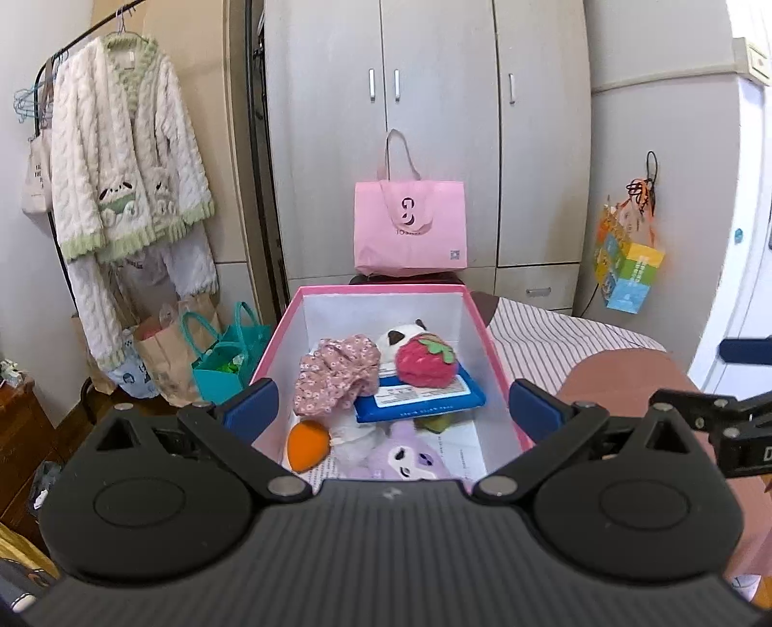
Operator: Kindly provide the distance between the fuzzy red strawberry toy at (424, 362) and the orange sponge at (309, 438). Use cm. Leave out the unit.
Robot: 12.9
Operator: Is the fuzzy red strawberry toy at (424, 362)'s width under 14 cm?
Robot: Yes
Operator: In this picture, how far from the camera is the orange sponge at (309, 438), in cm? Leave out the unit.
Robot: 30.9
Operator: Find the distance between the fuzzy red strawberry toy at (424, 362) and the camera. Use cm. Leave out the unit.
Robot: 33.0
